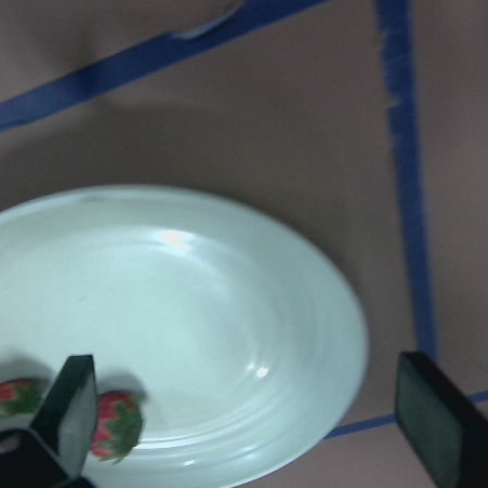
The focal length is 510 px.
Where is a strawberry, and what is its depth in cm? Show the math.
Location: (119, 419)
Edge pixels: (113, 458), (122, 392)
Size in pixels = sqrt((122 - 113)**2 + (458 - 392)**2) = 67 px
Real size ~ 3.0 cm
Depth = focal length * real size / size in pixels = 510 * 3.0 / 67 = 22.8 cm
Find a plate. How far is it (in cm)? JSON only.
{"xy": [208, 311], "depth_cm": 21.9}
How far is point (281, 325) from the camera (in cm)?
22.4
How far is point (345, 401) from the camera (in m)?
0.232
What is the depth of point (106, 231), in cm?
18.6
